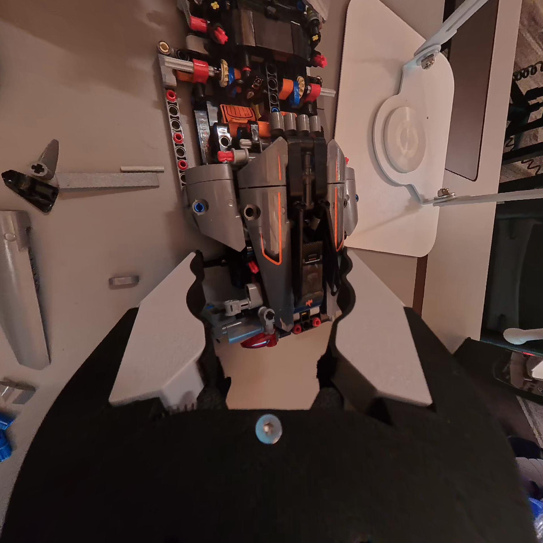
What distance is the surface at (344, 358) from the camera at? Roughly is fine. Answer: I'd say 7 centimetres.
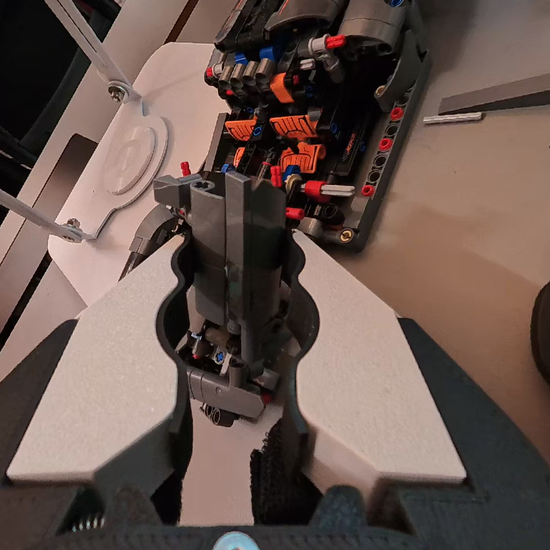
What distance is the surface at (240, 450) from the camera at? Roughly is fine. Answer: I'd say 19 centimetres.
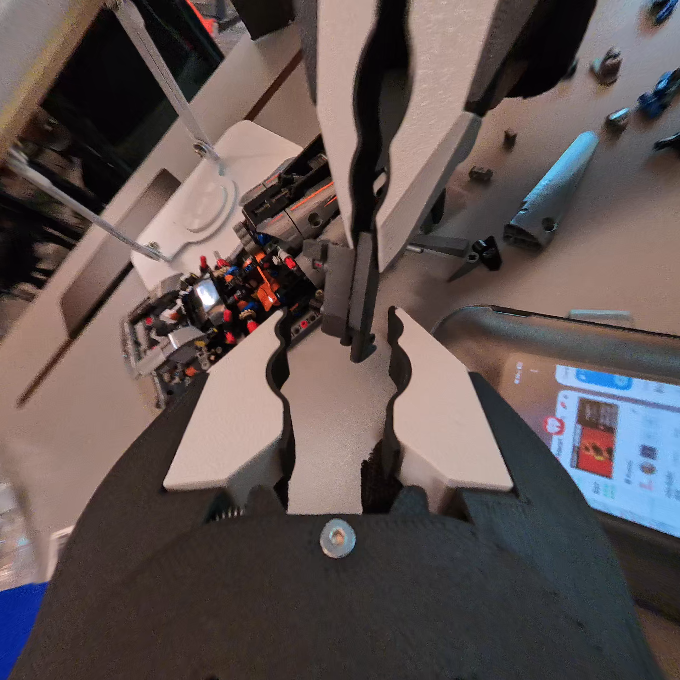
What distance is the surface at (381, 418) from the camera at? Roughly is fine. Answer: I'd say 18 centimetres.
